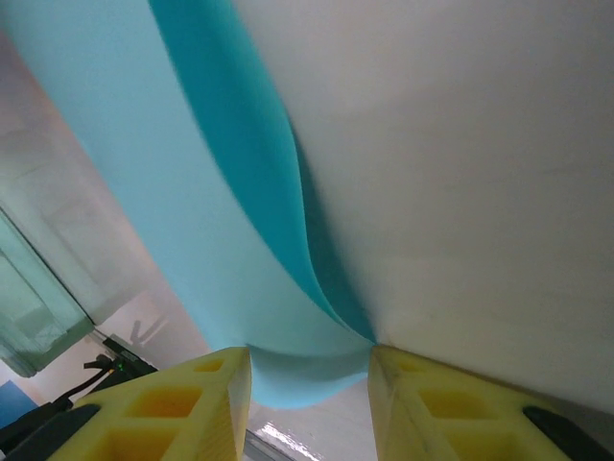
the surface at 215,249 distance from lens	11 cm.
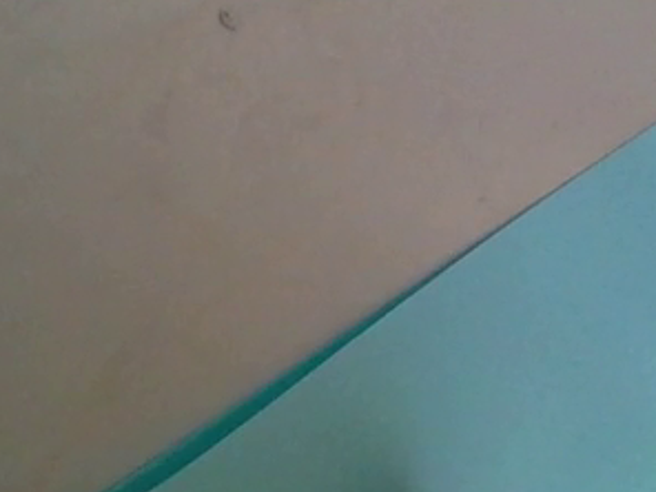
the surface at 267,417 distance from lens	8 cm.
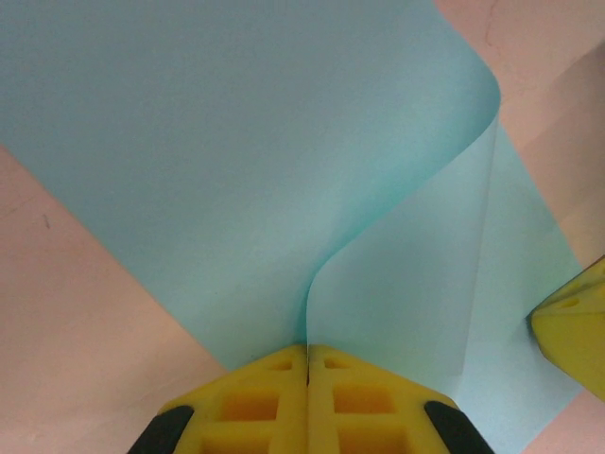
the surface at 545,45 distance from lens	10 cm.
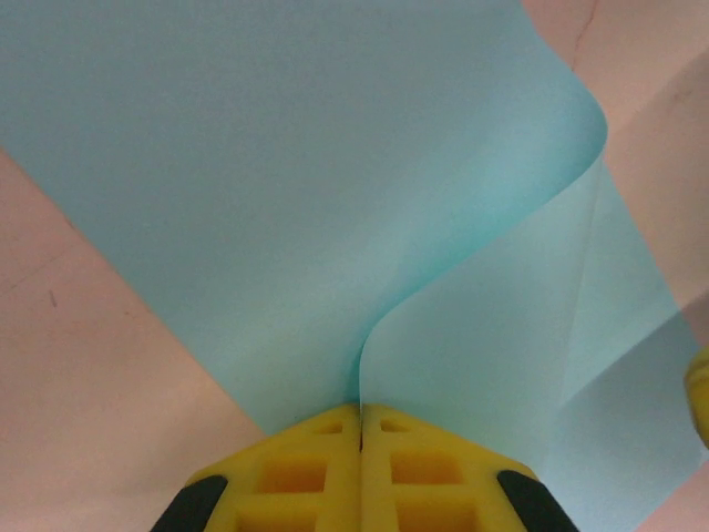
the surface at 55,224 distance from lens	8 cm.
